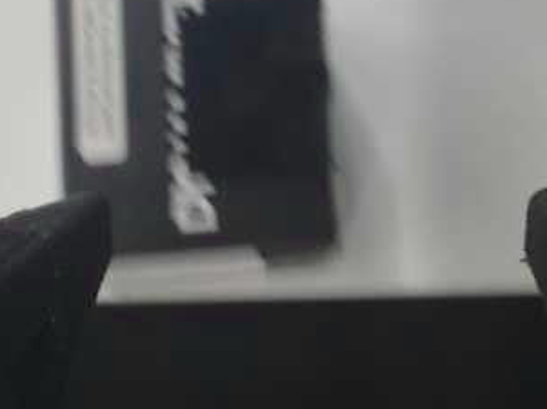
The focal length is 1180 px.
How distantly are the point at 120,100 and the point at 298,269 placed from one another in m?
0.071

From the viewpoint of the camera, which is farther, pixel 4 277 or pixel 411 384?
pixel 411 384

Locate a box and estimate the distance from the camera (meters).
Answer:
[198, 95], 0.208 meters

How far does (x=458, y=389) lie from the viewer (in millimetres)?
257

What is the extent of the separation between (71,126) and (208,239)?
0.102ft

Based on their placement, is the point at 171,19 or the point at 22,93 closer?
the point at 171,19

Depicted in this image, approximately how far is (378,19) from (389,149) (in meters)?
0.030

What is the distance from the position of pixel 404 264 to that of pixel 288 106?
0.221 feet

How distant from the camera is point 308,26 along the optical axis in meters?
0.210

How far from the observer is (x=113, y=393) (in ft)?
0.842

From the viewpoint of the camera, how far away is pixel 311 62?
209mm

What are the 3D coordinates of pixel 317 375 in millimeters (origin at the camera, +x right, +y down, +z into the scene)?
(10, 37, 257)

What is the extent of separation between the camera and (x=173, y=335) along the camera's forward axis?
259mm

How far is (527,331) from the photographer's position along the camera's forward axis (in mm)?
259

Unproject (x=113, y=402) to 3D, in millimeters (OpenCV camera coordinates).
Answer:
(-34, 43, 256)

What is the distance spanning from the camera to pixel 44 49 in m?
0.269

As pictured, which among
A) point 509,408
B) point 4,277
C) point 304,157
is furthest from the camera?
point 509,408

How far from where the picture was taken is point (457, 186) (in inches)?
10.37
